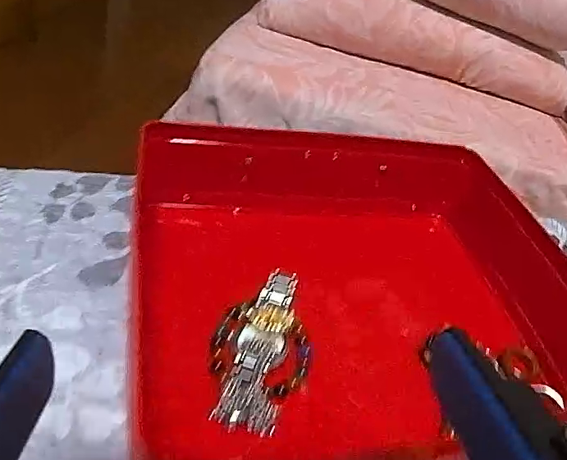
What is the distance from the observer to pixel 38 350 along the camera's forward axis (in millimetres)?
101

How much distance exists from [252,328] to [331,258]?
0.326 ft

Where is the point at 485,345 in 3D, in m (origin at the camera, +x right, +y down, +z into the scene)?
(0.131, 0.076, 0.303)

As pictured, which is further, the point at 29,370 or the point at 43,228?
the point at 43,228

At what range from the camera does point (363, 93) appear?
2.522ft

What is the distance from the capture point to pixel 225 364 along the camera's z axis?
246 mm

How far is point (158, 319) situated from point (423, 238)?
0.217 m

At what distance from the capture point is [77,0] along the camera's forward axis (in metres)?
2.168

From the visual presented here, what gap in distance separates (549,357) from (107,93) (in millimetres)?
1527

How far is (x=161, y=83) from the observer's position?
1.658 metres

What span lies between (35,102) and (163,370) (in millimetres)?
1411

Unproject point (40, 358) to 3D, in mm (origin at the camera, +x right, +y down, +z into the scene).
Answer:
(-54, 30, 102)

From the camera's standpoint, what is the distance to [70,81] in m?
1.531

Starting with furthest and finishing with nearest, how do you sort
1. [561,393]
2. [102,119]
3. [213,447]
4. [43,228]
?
1. [102,119]
2. [43,228]
3. [561,393]
4. [213,447]

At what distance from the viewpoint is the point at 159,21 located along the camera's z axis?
2223mm

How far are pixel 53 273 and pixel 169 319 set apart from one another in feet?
0.245

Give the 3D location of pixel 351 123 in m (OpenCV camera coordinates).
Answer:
(0.101, -0.154, 0.723)

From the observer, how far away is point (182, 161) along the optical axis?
0.326 metres

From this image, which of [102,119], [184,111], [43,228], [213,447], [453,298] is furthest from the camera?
[102,119]

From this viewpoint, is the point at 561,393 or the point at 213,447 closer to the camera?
the point at 213,447

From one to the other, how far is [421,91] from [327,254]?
0.575 m

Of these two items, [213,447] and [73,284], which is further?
[73,284]

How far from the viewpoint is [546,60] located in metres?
0.851
